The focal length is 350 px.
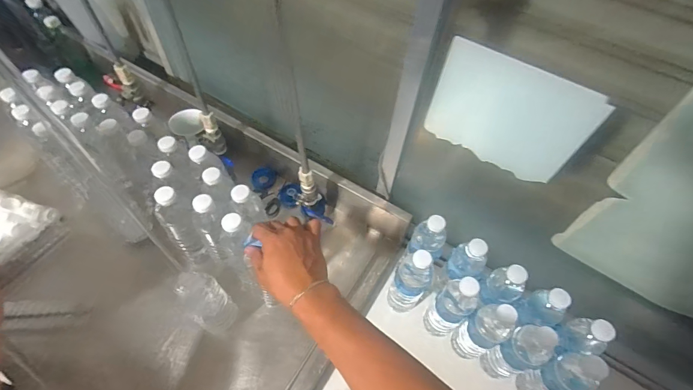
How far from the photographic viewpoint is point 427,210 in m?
0.72

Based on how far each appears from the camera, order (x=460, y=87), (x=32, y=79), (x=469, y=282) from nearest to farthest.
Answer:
1. (x=460, y=87)
2. (x=469, y=282)
3. (x=32, y=79)

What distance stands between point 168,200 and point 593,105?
0.63m

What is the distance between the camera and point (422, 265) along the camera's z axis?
602 mm

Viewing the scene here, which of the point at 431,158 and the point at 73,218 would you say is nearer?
the point at 431,158

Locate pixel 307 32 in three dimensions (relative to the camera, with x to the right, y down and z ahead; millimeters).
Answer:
(-102, -421, 922)

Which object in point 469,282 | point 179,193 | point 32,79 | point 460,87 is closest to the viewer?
point 460,87

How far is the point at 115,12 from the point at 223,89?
1.187 ft

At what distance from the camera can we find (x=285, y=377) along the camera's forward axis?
2.090ft

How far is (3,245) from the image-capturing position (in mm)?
689

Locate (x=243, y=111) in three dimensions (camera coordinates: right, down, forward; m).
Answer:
(-0.269, -0.217, 0.929)

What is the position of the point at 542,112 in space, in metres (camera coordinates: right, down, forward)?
(0.263, -0.111, 0.477)

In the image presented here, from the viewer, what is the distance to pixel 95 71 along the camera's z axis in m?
1.02

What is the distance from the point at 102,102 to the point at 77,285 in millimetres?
376

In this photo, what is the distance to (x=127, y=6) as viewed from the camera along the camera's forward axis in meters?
0.99

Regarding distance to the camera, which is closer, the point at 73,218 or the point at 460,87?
the point at 460,87

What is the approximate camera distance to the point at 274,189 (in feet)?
2.83

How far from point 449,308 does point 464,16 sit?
56.2cm

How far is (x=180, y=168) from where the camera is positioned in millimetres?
651

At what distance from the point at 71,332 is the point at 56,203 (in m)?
0.39

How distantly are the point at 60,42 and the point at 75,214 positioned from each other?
476mm

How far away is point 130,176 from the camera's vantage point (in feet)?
2.56

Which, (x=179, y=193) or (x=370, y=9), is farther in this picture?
(x=370, y=9)
